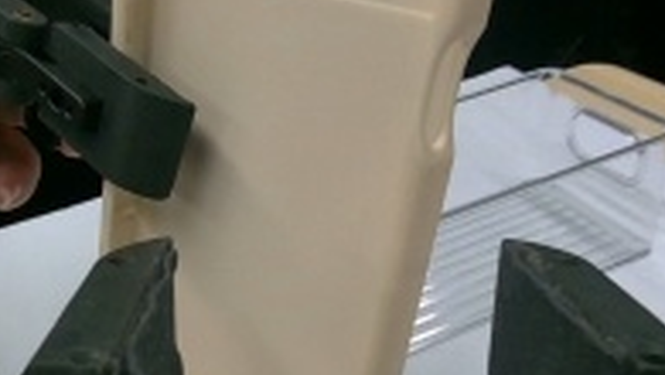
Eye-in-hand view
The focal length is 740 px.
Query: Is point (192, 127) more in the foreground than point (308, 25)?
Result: no
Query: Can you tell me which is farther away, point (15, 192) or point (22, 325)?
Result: point (22, 325)
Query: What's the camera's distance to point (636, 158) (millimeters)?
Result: 394 mm
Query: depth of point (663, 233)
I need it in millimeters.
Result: 420 mm
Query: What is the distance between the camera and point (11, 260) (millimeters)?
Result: 463 mm
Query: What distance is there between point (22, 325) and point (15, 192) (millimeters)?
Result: 209 mm
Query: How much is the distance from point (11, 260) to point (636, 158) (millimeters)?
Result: 373 mm
